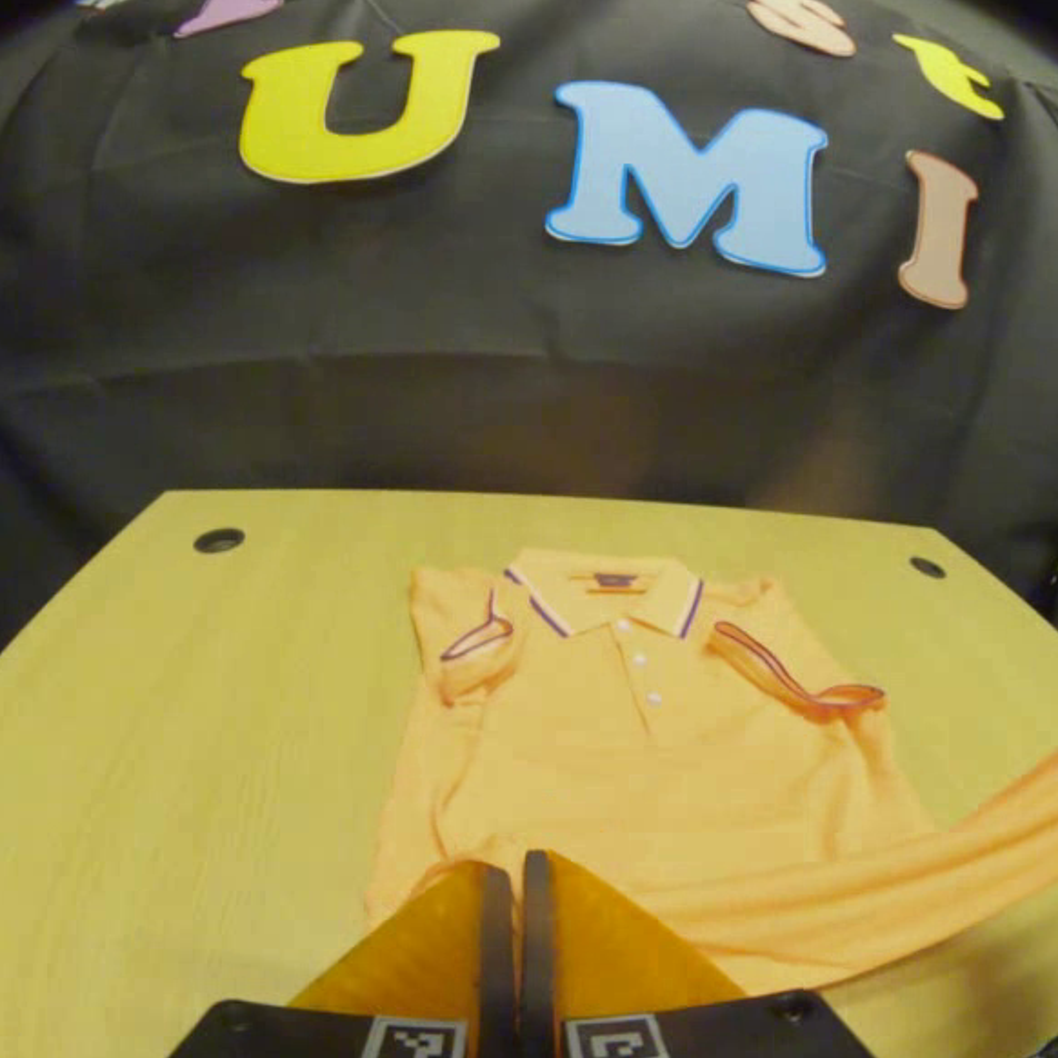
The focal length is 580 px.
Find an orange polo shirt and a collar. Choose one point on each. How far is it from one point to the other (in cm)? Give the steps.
Orange polo shirt: at (646, 728), depth ≈ 38.2 cm
Collar: at (549, 569), depth ≈ 55.4 cm
Gap across the image ≈ 14.3 cm
Depth gap = 55.4 − 38.2 = 17.2 cm
Total distance = √(gap across the image² + depth gap²) = √(14.3² + 17.2²) = 22.4 cm
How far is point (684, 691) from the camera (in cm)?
41.5
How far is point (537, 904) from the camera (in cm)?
11.4
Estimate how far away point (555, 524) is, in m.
0.67
